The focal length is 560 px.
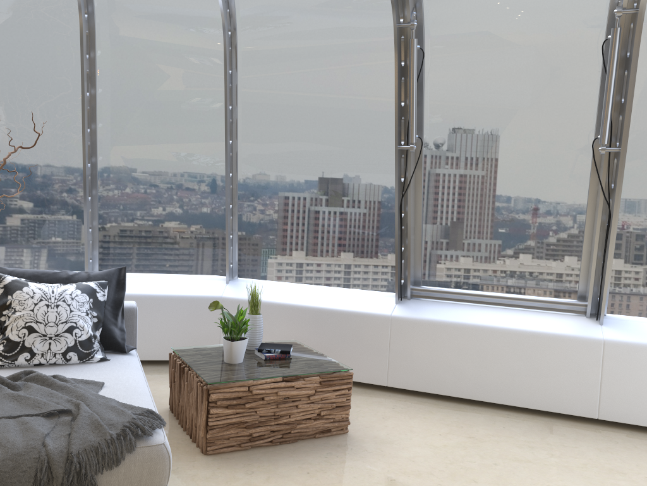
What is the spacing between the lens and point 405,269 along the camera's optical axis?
15.9 feet

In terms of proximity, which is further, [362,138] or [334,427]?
[362,138]

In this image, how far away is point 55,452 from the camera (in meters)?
2.13

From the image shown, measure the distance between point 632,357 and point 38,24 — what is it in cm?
513

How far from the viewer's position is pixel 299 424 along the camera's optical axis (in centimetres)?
343

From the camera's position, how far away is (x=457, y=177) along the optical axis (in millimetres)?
4499

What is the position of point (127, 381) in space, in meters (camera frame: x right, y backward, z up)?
(-1.05, -3.02, -0.75)

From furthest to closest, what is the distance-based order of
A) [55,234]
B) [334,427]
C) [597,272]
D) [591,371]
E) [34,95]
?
1. [55,234]
2. [34,95]
3. [597,272]
4. [591,371]
5. [334,427]

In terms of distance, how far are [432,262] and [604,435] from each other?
179cm

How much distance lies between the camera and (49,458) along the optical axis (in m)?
2.11

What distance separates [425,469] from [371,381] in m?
1.41

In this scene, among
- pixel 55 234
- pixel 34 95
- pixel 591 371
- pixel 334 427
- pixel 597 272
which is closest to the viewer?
pixel 334 427

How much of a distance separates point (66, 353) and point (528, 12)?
3750mm

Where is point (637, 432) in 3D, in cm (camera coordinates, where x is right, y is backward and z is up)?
(220, -393, -133)

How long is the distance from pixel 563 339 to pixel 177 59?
380 cm

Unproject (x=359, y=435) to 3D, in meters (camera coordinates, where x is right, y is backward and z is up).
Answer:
(0.23, -3.61, -1.23)

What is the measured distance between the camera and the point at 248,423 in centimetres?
327

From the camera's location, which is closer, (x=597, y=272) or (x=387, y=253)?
(x=597, y=272)

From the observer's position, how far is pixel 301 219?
5.09m

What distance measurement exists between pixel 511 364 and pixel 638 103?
2058 mm

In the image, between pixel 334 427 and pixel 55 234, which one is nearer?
pixel 334 427

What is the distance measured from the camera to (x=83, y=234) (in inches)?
202

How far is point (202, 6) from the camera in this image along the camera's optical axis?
14.9 ft
